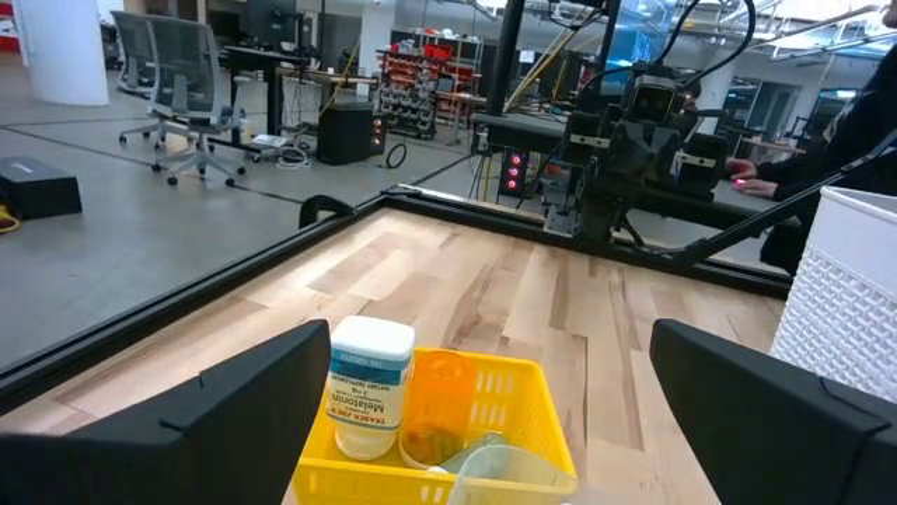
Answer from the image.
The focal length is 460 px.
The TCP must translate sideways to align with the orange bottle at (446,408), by 1.5 centimeters left.
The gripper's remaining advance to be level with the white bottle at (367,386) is 12.2 centimeters.
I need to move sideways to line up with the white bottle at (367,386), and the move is 5.9 centimeters left.
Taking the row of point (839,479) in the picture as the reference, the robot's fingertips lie above it.
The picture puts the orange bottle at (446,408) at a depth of 29.3 centimeters.
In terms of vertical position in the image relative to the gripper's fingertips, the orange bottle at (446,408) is further down.
